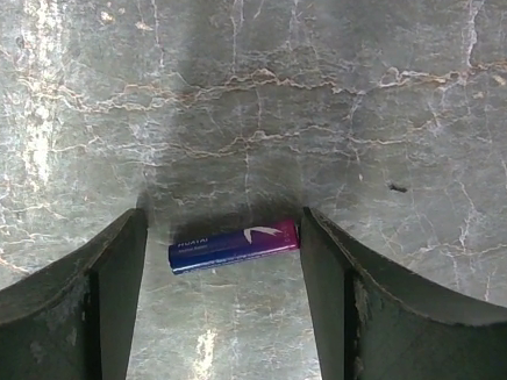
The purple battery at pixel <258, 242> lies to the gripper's right.
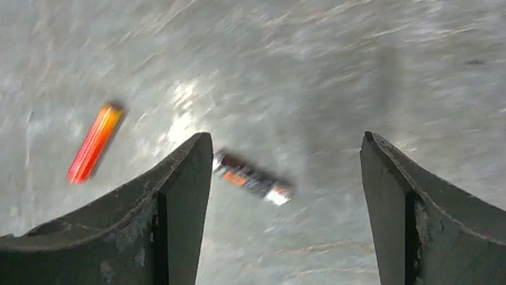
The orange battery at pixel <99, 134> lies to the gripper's left.
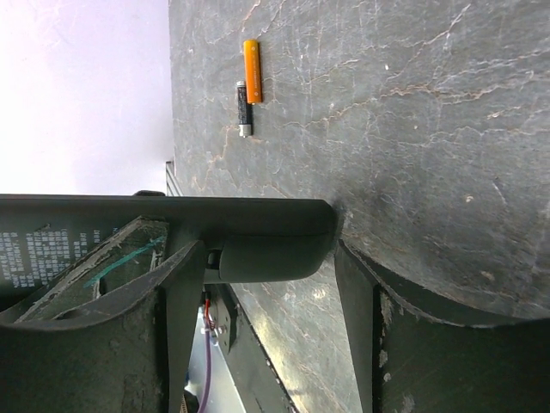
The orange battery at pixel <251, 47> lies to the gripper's left.
